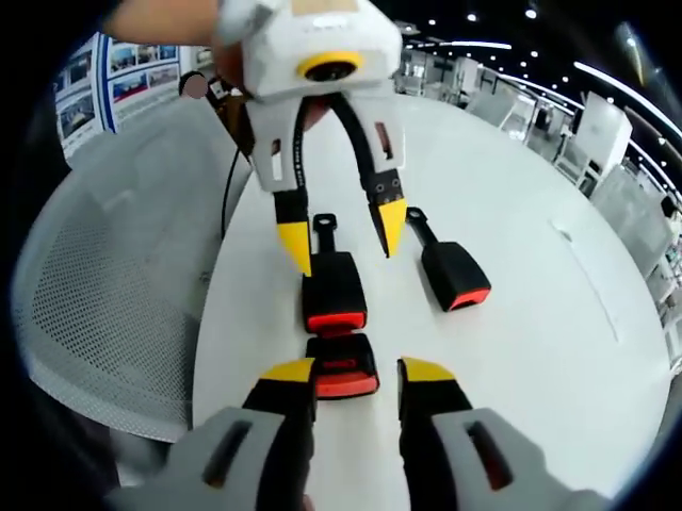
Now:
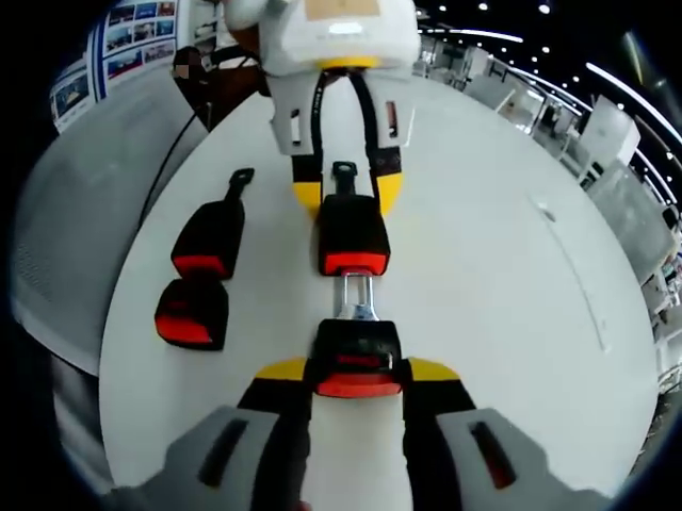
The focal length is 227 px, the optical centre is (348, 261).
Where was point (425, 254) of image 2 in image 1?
[496, 287]
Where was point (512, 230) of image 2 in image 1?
[543, 256]
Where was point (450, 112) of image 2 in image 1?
[467, 139]
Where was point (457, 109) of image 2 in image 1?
[470, 134]
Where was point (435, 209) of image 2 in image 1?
[491, 247]
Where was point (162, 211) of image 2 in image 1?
[238, 255]
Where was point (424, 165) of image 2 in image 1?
[471, 204]
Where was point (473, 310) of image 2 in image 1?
[531, 324]
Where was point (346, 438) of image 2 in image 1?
hidden
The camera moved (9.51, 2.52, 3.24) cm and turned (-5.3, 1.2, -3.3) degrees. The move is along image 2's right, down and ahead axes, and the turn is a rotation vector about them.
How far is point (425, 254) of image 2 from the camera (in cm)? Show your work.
Same point in image 1: (496, 287)
Lens distortion: too large to triangulate
Depth by eye ~ 19.3 cm
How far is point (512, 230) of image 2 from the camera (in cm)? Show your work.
Same point in image 1: (543, 256)
Lens distortion: too large to triangulate
Depth by eye ~ 23.3 cm
